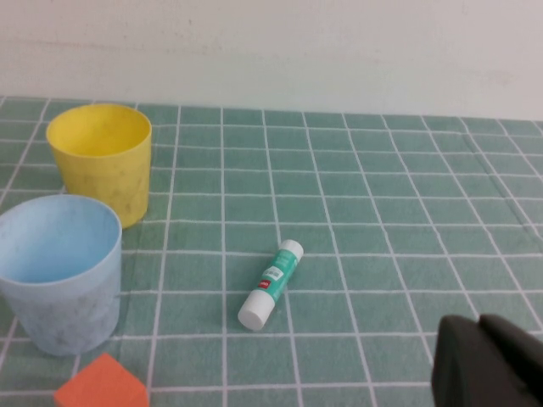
Query: In terms of distance to the camera, which is greater: pixel (x=139, y=212) or the yellow cup at (x=103, y=160)? Tell me briefly.
Result: Probably pixel (x=139, y=212).
Query: What is the distance between the camera and pixel (x=476, y=54)? Tell me briefly.
Result: Roughly 62.9 centimeters from the viewpoint.
Query: For this image, determine the depth of the light blue cup at (x=58, y=270). Tell me briefly.
Result: The camera is 37.4 centimeters from the light blue cup at (x=58, y=270).
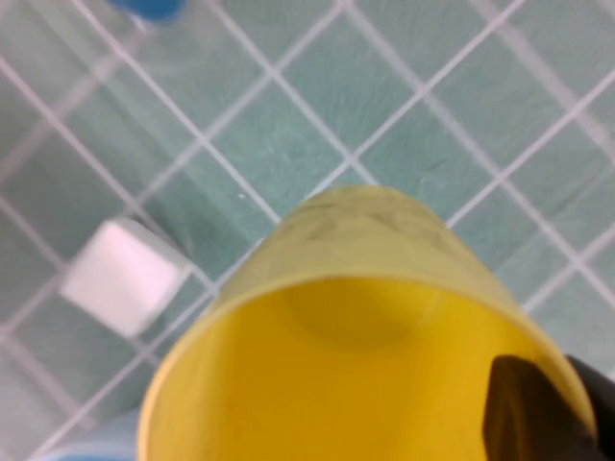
Query: In terms of distance to the camera, which is greater: pixel (x=585, y=399) or pixel (x=178, y=329)? Tell me briefly.
Result: Probably pixel (x=178, y=329).
Query: What is the distance between the camera and pixel (x=568, y=30)? Tell me briefly.
Result: Roughly 28.3 centimeters from the viewpoint.
Query: For this image, determine the depth of pixel (x=30, y=88). Tell me briefly.
Result: The camera is 28.2 centimeters from pixel (x=30, y=88).
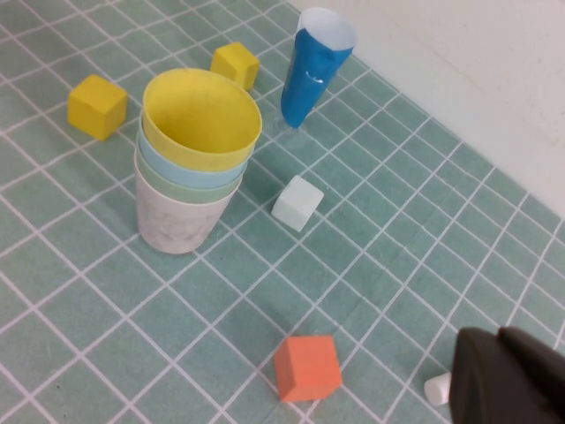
Query: In terms of distance to the camera, which is greater: the pink cup at (x=177, y=226) or pixel (x=491, y=67)? Tell me briefly.
Result: Probably pixel (x=491, y=67).
Query: What is the distance between the camera and pixel (x=89, y=309)? Tell me briefly.
Result: Roughly 40.7 centimeters from the viewpoint.
Query: For this image, determine the depth of pixel (x=405, y=122). Tell me briefly.
Result: The camera is 65.7 centimeters from pixel (x=405, y=122).
